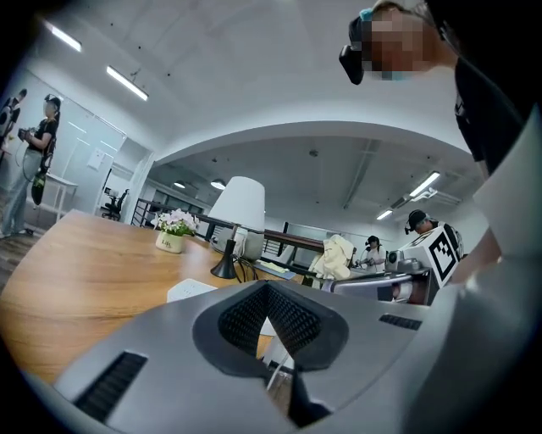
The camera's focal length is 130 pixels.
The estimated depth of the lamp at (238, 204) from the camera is 389 mm.
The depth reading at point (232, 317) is 62 mm.
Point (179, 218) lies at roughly 460 mm from the camera.
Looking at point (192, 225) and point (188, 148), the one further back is point (188, 148).
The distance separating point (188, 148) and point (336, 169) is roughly 3533 mm.
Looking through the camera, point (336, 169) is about 3094 mm away.
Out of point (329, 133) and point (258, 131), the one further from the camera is point (258, 131).
